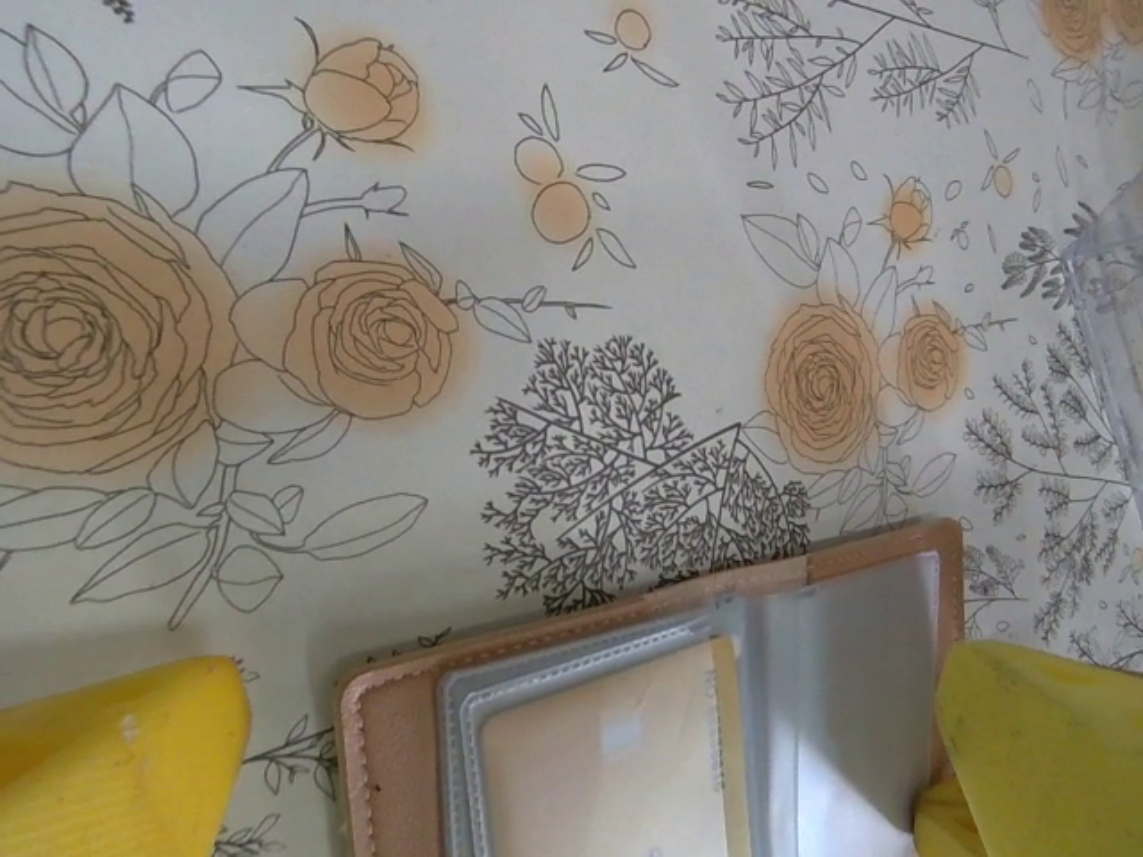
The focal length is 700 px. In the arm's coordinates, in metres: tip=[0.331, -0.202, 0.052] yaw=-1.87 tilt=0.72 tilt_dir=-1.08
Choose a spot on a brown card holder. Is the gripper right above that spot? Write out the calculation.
Brown card holder: pixel (386, 723)
Spot straight below the gripper: (492, 632)
Gap right in the image ≈ -0.018 m
Gap up in the image ≈ -0.013 m
Image right, in the arm's axes = (cos(yaw), sin(yaw)) = (cos(-1.87), sin(-1.87)) = (-0.295, -0.956)
Image up, in the arm's axes = (-sin(yaw), cos(yaw)) = (0.956, -0.295)
Move = gap right × image right + gap up × image up = -0.018 × (-0.295, -0.956) + (-0.013) × (0.956, -0.295) = (-0.007, 0.021) m
Goal = tip + move = (0.331, -0.202) + (-0.007, 0.021) = (0.324, -0.181) m
Length of the move = √((-0.007)² + 0.021²) = 0.022 m
Lined up (within 0.02 m)? 0.022 ≥ 0.02, so no
